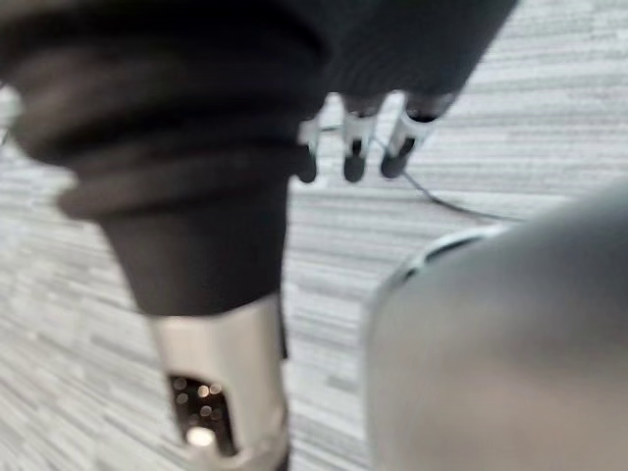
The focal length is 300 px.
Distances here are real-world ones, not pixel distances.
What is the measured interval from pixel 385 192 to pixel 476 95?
0.264 meters

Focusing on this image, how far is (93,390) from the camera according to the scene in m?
0.925

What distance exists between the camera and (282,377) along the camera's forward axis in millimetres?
91

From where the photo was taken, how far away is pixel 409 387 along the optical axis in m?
0.148

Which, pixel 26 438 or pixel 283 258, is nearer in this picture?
pixel 283 258

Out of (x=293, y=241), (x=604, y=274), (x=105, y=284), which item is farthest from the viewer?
(x=105, y=284)

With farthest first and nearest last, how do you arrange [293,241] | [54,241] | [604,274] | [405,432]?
[54,241] → [293,241] → [405,432] → [604,274]

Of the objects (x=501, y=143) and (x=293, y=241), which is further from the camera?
(x=293, y=241)

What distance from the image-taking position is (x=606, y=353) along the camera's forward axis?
8.8 centimetres

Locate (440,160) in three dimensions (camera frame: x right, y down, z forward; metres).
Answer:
(0.278, -0.177, 0.610)

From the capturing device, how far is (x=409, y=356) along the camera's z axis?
15.1cm

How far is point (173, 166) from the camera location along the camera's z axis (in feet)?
0.149

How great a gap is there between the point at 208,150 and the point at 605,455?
13.7 centimetres

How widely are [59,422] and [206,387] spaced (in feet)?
4.304

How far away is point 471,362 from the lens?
0.120m

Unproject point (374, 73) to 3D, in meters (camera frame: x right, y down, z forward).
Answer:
(0.014, -0.036, 0.062)

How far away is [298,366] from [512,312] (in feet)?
1.954

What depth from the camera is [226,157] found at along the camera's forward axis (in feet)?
0.153

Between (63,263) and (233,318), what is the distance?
144.6 cm

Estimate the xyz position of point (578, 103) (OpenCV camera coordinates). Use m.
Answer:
(0.489, -0.255, 0.518)

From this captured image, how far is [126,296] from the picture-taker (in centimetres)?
95.3

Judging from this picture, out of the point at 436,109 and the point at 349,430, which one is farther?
the point at 349,430

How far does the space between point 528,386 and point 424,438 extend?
0.058 m
